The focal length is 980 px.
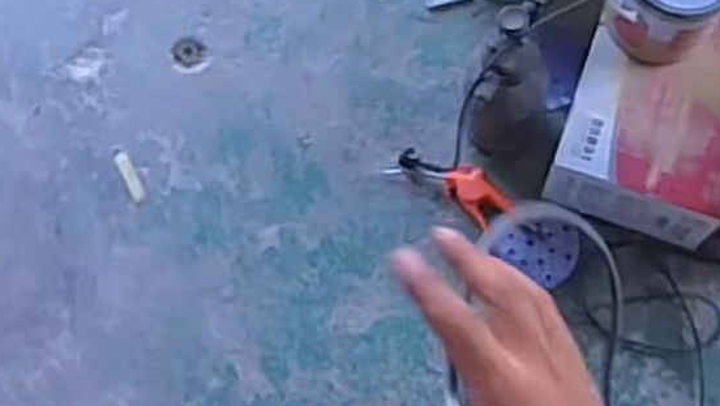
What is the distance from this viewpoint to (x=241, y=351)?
1510 mm

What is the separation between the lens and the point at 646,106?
1.399 metres

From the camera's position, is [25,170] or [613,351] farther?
[25,170]

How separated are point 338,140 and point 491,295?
1.112 m

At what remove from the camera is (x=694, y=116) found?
1.359 meters

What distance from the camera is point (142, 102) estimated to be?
162.2cm

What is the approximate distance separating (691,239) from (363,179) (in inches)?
20.07

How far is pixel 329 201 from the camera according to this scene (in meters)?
1.551

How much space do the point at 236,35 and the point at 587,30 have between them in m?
0.573

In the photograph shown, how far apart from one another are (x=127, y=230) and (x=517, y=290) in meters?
1.170

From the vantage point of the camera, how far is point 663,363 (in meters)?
1.428

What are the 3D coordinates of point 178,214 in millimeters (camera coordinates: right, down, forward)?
(-282, 18, 1557)

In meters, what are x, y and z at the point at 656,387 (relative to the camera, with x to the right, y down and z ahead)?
(0.435, 0.269, 1.414)

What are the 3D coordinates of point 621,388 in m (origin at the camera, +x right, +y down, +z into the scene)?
(0.380, 0.269, 1.406)

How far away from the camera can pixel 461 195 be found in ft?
4.958

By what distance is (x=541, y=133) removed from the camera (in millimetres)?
1497

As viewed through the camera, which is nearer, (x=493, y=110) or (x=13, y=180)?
(x=493, y=110)

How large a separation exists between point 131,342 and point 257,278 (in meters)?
0.213

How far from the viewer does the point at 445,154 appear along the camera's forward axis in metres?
1.541

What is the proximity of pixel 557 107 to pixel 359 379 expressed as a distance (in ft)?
1.702
